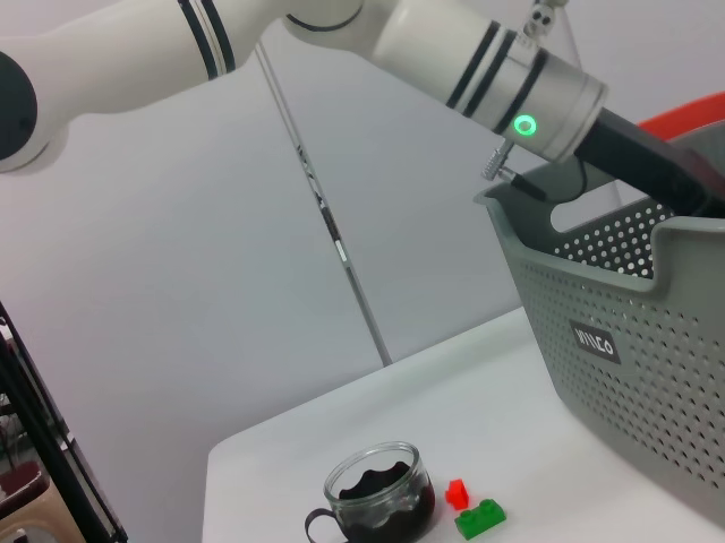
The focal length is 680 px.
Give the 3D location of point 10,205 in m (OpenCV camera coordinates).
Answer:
(-0.400, -0.076, 0.772)

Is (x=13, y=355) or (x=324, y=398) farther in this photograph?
(x=13, y=355)

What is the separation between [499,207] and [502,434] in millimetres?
202

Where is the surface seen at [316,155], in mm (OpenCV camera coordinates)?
(-63, -139, 808)

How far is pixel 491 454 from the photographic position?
0.568m

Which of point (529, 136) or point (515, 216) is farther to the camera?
point (515, 216)

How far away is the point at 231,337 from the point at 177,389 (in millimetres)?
93

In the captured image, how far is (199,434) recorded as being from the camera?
0.858m

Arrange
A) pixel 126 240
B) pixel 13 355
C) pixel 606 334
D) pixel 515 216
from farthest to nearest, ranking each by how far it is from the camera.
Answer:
1. pixel 13 355
2. pixel 126 240
3. pixel 515 216
4. pixel 606 334

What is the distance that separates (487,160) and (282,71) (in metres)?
0.267

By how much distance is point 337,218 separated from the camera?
0.827 m

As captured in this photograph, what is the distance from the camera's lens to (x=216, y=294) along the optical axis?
0.825 metres

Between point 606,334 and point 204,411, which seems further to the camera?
point 204,411

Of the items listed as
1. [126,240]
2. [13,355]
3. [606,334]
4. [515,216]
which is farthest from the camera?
[13,355]

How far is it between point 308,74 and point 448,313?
338mm

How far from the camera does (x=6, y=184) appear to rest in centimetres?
76.6

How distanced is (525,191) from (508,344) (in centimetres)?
24.3

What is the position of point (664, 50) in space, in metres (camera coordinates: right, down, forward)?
(0.357, -0.271, 0.842)

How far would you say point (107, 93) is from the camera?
0.393 metres

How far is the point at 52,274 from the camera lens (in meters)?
0.795

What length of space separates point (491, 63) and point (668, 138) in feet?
0.935

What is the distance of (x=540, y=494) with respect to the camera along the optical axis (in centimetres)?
49.2

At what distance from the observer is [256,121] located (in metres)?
0.788
